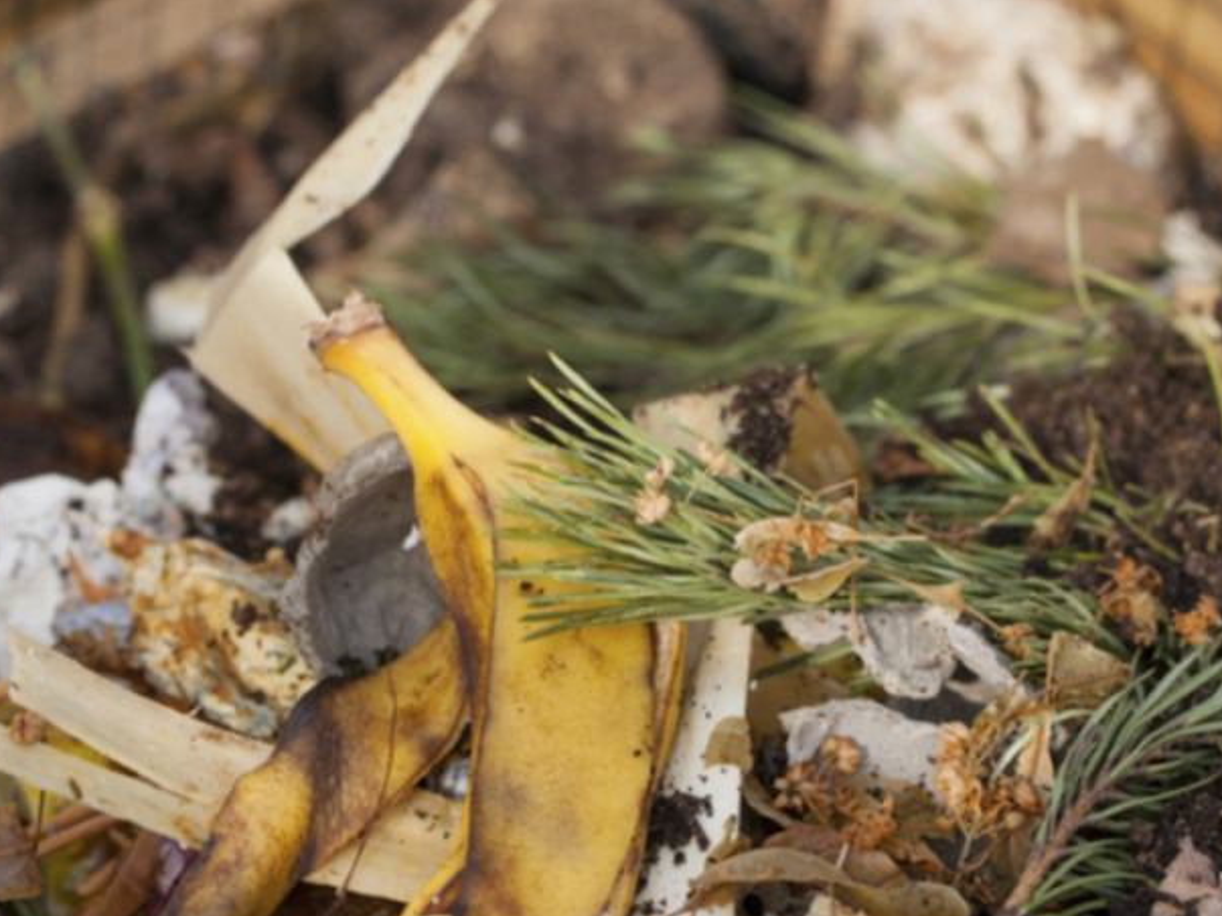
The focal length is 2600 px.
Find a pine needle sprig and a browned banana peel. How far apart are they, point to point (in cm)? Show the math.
Pine needle sprig: pixel (716, 519), depth ≈ 56.4 cm
Browned banana peel: pixel (521, 730), depth ≈ 55.6 cm
Gap across the image ≈ 6.2 cm
Depth gap = 56.4 - 55.6 = 0.8 cm
Total distance = √(gap across the image² + depth gap²) = √(6.2² + 0.8²) = 6.3 cm
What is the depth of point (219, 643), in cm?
61.0
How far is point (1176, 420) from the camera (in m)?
0.65
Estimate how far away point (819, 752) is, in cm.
56.7
